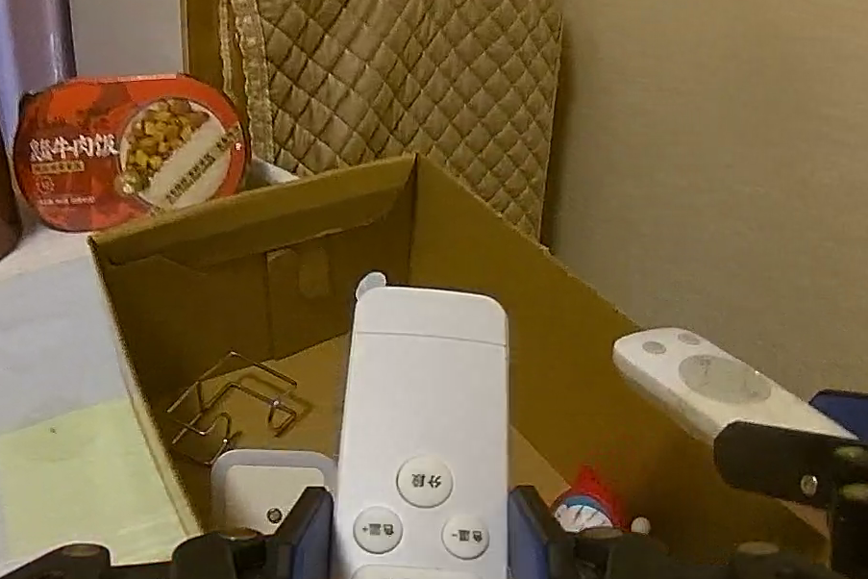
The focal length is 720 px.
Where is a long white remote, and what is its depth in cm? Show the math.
Location: (417, 556)
Opposite edges: (337, 489), (506, 495)
Apparent span = sqrt((506 - 337)^2 + (495 - 489)^2) = 169 px
Real span ≈ 3.5 cm
Distance = focal length * real span / apparent span = 720 * 3.5 / 169 = 14.9 cm
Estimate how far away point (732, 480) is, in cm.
18.1
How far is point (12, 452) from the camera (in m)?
0.392
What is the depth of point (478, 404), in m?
0.159
